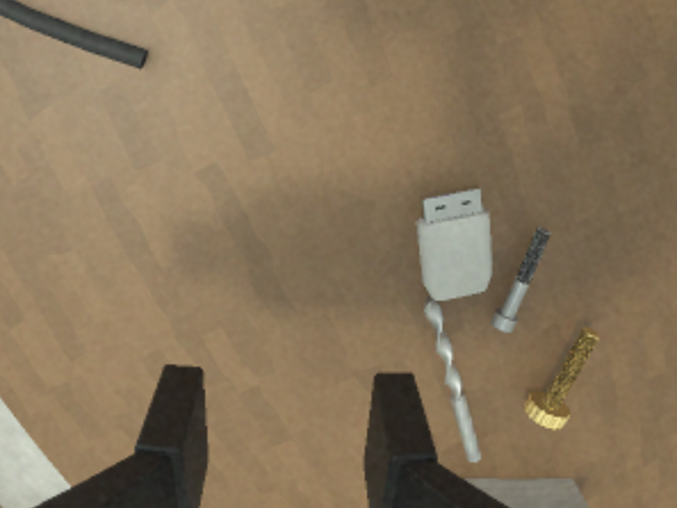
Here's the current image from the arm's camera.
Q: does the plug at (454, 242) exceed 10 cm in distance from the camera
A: Yep
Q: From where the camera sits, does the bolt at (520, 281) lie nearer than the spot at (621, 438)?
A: Yep
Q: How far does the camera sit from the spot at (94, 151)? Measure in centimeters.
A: 17.6 cm
